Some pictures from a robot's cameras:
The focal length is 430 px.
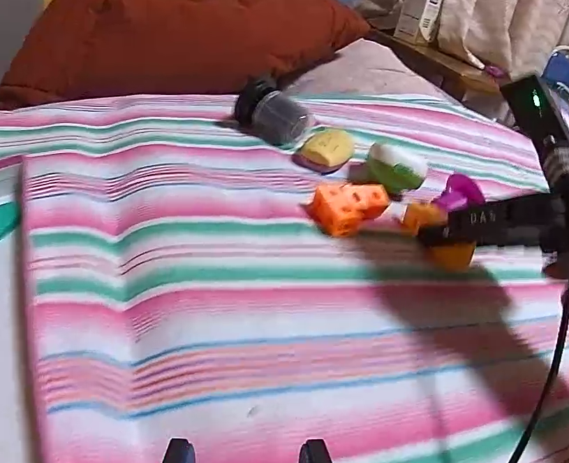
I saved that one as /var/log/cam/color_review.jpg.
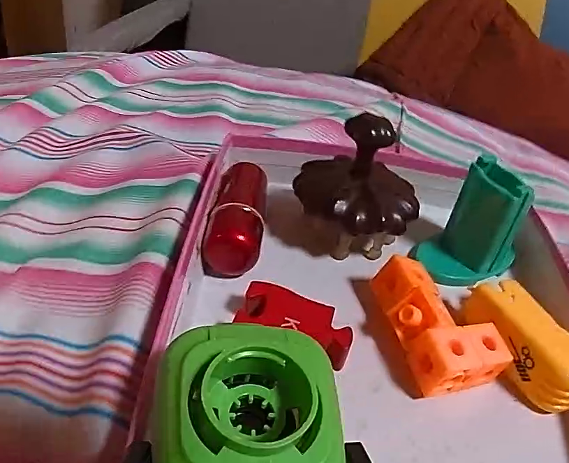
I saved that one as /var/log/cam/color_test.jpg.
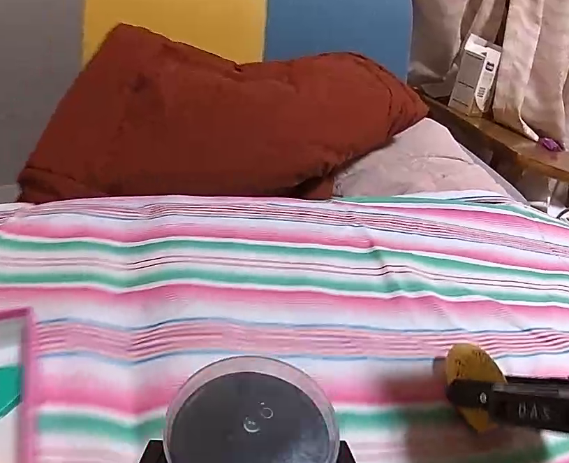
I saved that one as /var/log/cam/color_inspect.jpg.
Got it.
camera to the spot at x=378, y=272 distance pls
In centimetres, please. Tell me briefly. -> It's 39.4 centimetres away.
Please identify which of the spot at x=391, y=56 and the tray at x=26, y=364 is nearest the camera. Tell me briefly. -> The closer one is the tray at x=26, y=364.
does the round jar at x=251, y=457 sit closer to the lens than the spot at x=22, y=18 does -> yes
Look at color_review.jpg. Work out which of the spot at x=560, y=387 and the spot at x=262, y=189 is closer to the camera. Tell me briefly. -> The nearer one is the spot at x=560, y=387.
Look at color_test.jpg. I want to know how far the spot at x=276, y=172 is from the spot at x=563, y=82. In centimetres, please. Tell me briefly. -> It's about 46.6 centimetres.
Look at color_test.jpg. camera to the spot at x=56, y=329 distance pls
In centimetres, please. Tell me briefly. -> Depth: 16.6 centimetres.
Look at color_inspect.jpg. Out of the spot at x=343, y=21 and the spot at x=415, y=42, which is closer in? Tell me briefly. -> The spot at x=343, y=21, by the look of it.
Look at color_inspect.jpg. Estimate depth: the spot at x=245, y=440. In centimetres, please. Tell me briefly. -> It's roughly 8.7 centimetres from the lens.
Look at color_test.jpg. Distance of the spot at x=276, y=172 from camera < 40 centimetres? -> yes
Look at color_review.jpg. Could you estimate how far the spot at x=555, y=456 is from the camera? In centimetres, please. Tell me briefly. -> 19.8 centimetres, roughly.
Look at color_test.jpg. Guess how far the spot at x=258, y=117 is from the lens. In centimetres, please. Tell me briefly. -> Roughly 33.5 centimetres.
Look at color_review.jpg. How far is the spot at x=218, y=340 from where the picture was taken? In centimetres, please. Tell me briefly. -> It's about 21.3 centimetres away.
